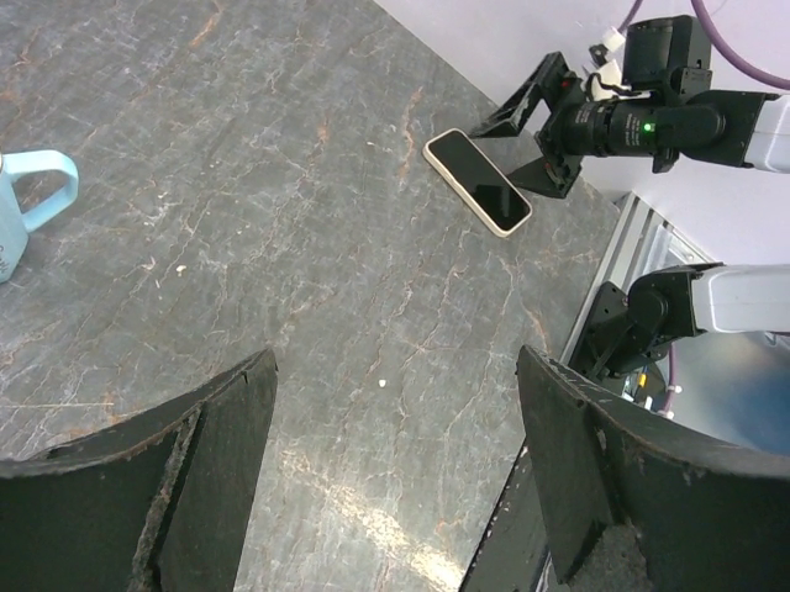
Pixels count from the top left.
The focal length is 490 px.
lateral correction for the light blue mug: Left.
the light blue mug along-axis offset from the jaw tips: 6.4 inches.
